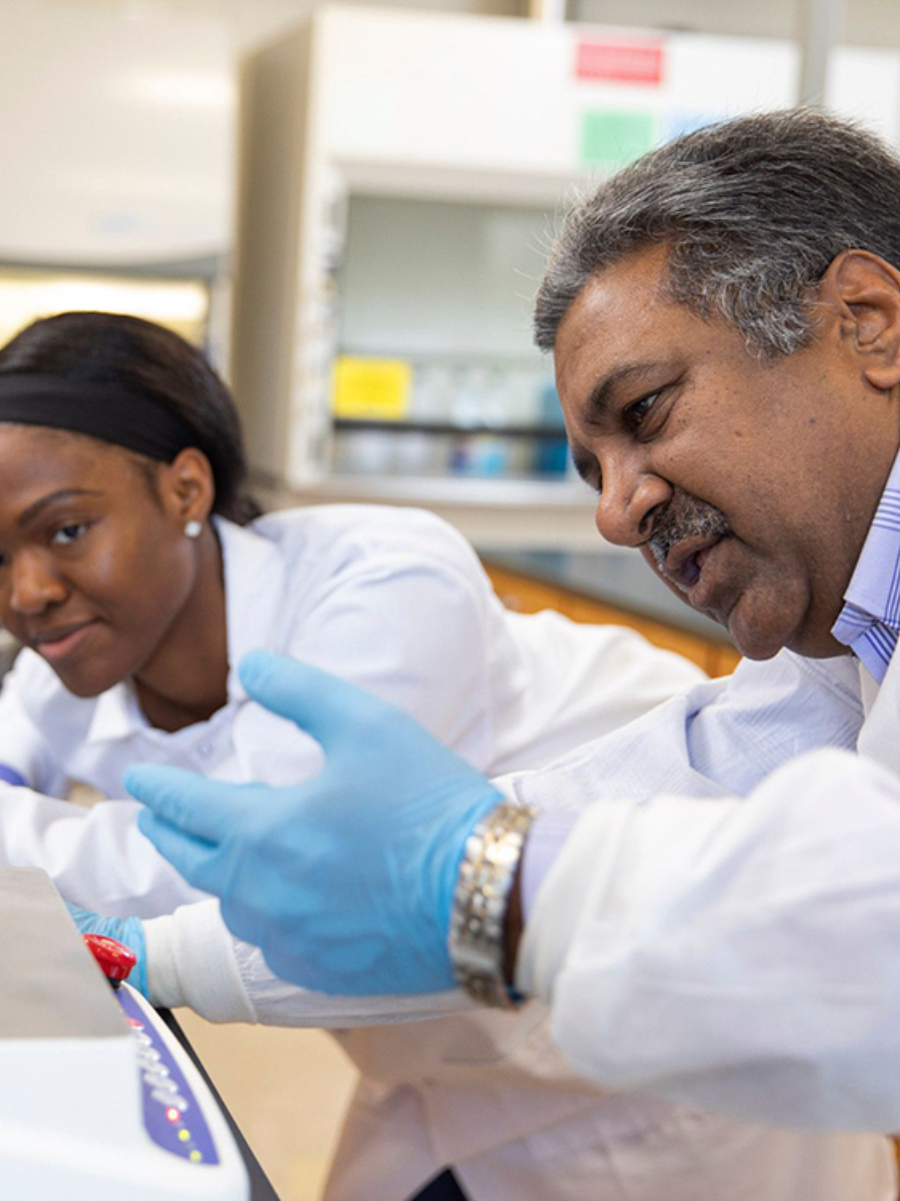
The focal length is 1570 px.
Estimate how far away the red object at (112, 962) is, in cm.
86.2
